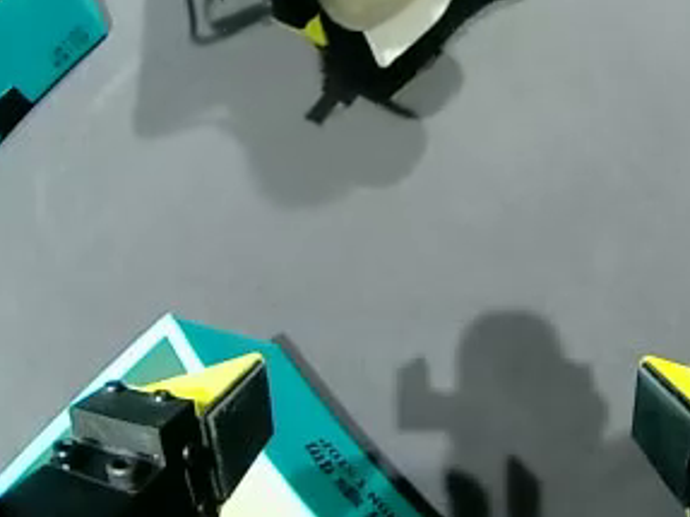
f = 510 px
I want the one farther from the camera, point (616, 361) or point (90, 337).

point (90, 337)

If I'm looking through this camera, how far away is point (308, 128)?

15.9 in

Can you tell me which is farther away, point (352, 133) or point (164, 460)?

point (352, 133)

